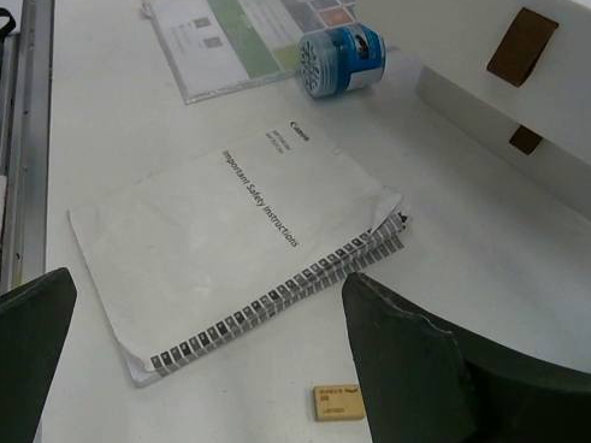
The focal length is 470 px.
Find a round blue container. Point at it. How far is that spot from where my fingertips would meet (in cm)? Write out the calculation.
Where the fingertips would meet: at (207, 283), depth ≈ 14.9 cm
Round blue container: at (343, 58), depth ≈ 46.3 cm
Ahead = object depth - fingertip depth = 46.3 - 14.9 = 31.4 cm
Right of the fingertips ≈ 12.0 cm
Down from the fingertips ≈ -18.7 cm
Distance = sqrt(ahead^2 + right^2 + down^2) = sqrt(31.4^2 + 12.0^2 + (-18.7)^2) = 38.5 cm
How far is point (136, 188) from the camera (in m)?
0.449
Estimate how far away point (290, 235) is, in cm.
39.8
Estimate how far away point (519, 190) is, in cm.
42.7
